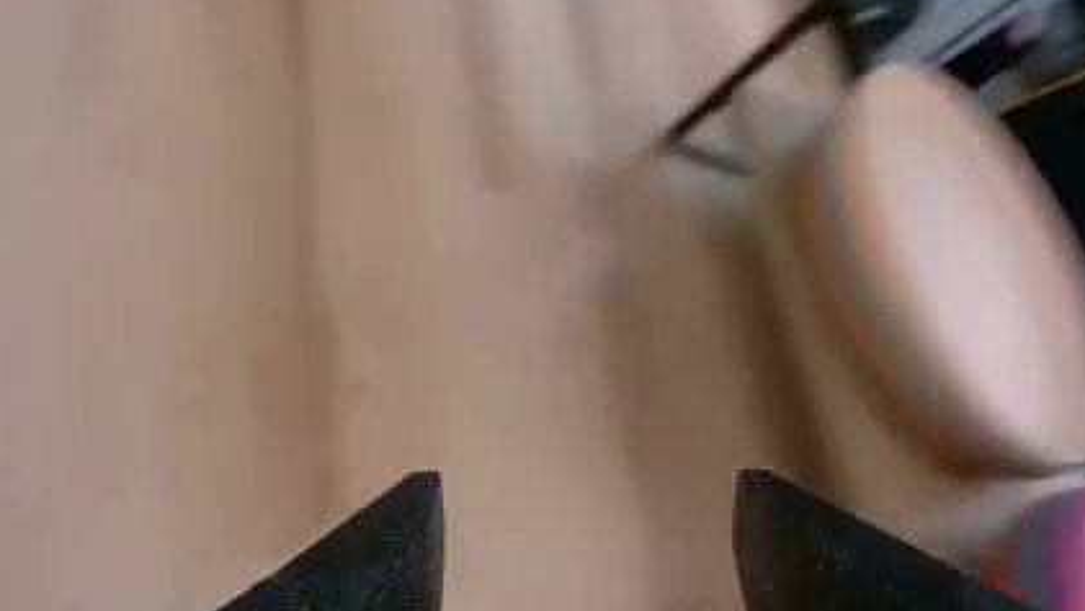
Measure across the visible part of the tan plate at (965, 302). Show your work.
Physical size ≈ 16.1 cm
Edges: (850, 98), (1063, 466)
Apparent size = √((1063 − 850)² + (466 − 98)²) = 425 px
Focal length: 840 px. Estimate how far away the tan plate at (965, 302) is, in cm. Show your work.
Depth = focal length × physical size / apparent size = 840 × 16.1 / 425 = 31.8 cm
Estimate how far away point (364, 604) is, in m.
0.069
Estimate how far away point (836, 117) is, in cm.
33.3
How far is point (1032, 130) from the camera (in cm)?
217.8
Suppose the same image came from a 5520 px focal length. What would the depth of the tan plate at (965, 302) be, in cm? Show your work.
Depth = focal length × physical size / apparent size = 5520 × 16.1 / 425 = 209.1 cm
